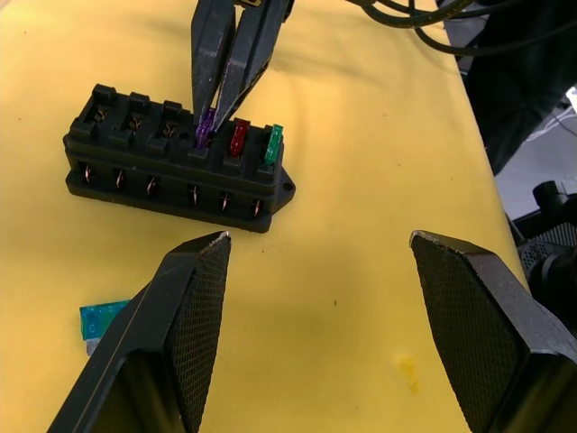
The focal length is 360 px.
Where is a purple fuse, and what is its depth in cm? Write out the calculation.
Pixel: (205, 128)
Edges: (198, 148), (211, 108)
Apparent span = √((211 - 198)² + (148 - 108)²) = 42 px
Actual span ≈ 1.7 cm
Distance from the camera = focal length · actual span / apparent span = 360 · 1.7 / 42 = 14.6 cm
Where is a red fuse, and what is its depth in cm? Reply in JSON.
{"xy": [237, 143], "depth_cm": 15.4}
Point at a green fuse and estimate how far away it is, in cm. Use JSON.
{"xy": [275, 140], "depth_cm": 15.9}
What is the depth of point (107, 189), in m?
0.164
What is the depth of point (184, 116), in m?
0.161
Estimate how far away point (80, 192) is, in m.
0.168
